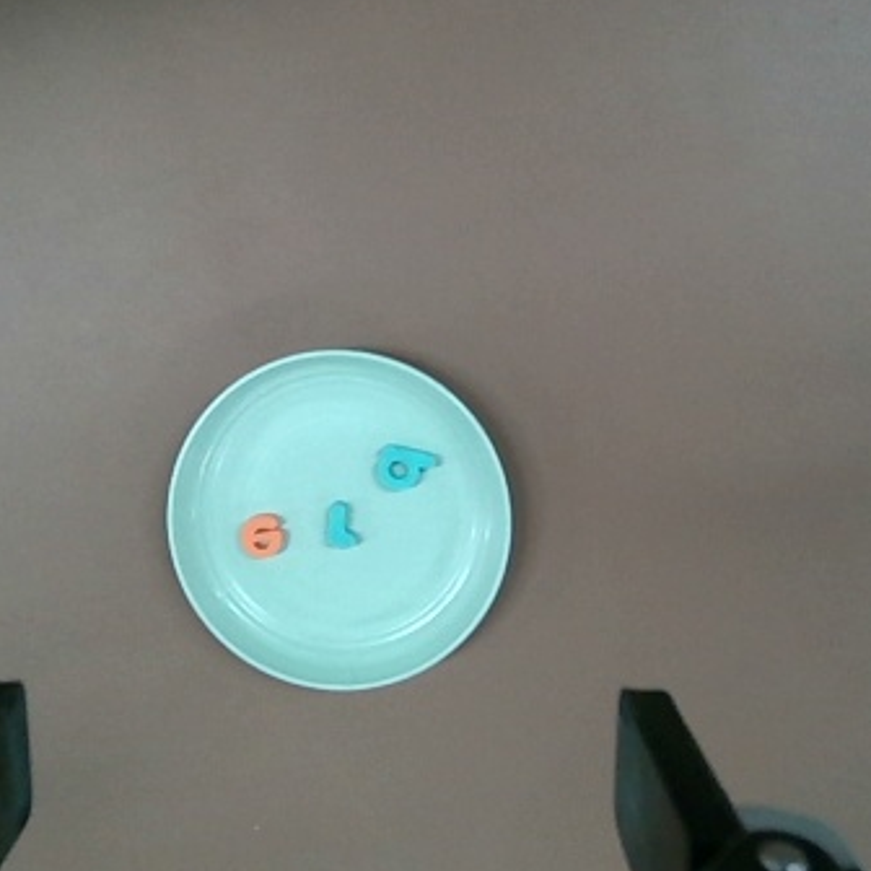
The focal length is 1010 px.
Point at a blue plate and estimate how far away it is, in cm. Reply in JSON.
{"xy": [348, 447], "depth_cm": 59.3}
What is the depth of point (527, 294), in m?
0.58
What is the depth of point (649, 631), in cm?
59.1
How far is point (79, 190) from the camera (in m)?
0.60
